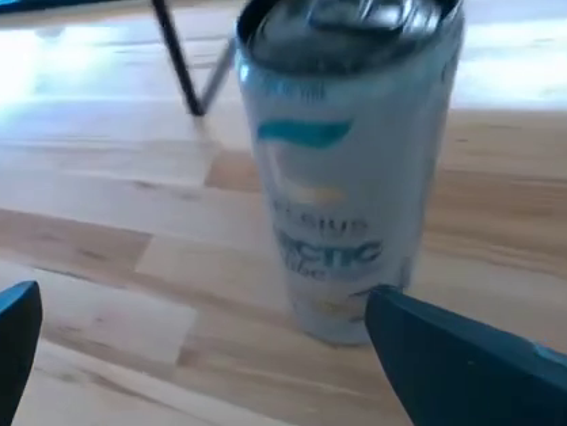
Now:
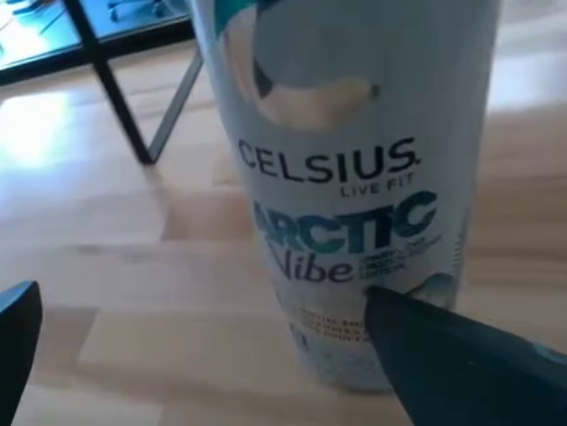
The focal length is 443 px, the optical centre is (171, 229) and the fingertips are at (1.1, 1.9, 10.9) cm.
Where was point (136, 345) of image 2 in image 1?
[178, 266]
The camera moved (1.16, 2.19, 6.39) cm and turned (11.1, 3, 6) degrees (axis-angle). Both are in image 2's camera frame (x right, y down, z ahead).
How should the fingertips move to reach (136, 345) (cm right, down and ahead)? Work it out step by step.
Match in image 1: (178, 266)
Lens distortion: small
Corrected for the turn = (178, 266) rotated by (-11.1, -3, -6) degrees = (163, 355)
Shift in x = 163 - 136 = 27 px
Pixels from centre = 163 - 171 = -8 px
Depth = (focal length * move right - pixels from centre * move ahead) / shift = (443 * 1.16 - (-8) * 6.39) / 27 = (513.88 - (-51.12)) / 27 = 565 / 27 = 20.9 cm
Right of the camera = (x - centre x) * depth / focal length = (136 - 171) * 20.9 / 443 = -1.7 cm
Down from the camera = (y - centre y) * depth / focal length = (345 - 229) * 20.9 / 443 = 5.5 cm
Offset = (right, down, depth) - fingertips = (-1.7, 5.5, 20.9) - (1.1, 1.9, 10.9) = (-2.8, 3.6, 10.0) cm
Between the fingers? no
